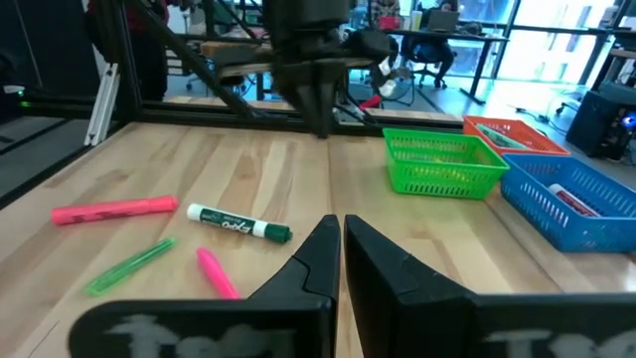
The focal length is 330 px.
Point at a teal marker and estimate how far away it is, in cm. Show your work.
Location: (248, 225)
Edge pixels: (187, 209), (291, 236)
Apparent size = √((291 - 187)² + (236 - 209)²) = 107 px
Actual size ≈ 12.0 cm
Distance from the camera = focal length · actual size / apparent size = 330 · 12.0 / 107 = 37.0 cm
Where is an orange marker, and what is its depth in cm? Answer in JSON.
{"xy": [74, 214], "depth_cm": 33.6}
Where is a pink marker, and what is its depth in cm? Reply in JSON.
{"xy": [209, 263], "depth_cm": 29.5}
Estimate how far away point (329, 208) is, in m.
0.403
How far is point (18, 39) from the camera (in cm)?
248.3
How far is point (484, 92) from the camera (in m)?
4.109
